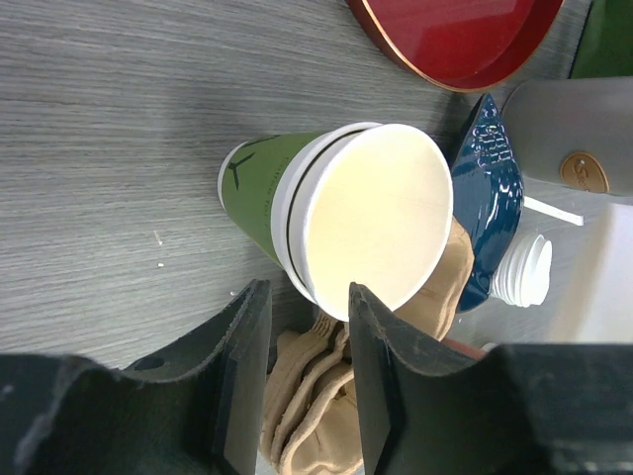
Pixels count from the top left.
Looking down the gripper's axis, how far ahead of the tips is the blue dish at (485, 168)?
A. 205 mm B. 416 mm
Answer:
A.
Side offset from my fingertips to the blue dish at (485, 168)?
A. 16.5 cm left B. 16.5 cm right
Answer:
B.
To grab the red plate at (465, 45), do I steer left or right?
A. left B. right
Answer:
B.
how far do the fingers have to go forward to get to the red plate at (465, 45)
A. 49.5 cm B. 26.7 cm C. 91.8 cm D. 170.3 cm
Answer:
B.
